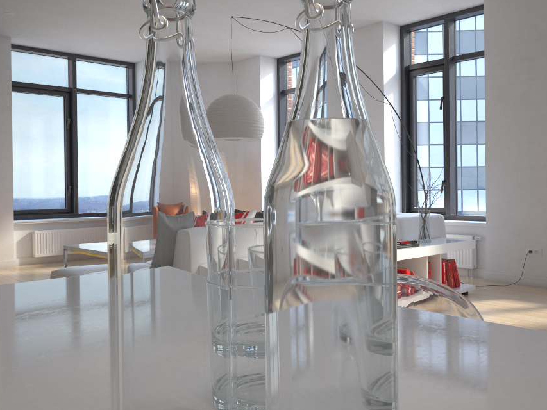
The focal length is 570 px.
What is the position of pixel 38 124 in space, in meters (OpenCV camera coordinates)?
(-3.34, -1.15, 8.16)

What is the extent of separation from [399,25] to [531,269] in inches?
132

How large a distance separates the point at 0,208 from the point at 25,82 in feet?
6.01

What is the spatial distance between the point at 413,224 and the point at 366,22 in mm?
2918

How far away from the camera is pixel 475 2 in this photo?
20.0 feet

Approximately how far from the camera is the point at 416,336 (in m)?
0.53

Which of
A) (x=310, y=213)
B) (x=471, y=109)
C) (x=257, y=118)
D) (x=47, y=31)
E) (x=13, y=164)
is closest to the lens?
(x=310, y=213)

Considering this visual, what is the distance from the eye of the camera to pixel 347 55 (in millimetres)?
267

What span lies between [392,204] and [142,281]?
122mm

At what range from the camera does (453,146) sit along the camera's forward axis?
6.59 meters

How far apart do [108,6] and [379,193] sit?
6604mm

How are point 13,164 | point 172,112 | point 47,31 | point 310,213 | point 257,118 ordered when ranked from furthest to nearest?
point 13,164 > point 47,31 > point 257,118 > point 172,112 > point 310,213

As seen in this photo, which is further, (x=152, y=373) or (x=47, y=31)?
(x=47, y=31)

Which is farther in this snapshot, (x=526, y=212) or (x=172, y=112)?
(x=526, y=212)

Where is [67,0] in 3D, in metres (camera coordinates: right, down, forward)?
(-2.18, -2.16, 6.02)

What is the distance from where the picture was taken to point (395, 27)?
695cm

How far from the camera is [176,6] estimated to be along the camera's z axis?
0.94 feet

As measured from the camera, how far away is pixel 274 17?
6.63 m

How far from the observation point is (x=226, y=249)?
285 mm

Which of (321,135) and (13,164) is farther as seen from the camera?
(13,164)

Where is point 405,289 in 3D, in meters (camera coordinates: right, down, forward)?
(0.22, 0.14, 0.94)

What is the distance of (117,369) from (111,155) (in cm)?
901

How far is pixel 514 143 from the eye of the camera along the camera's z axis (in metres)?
5.62
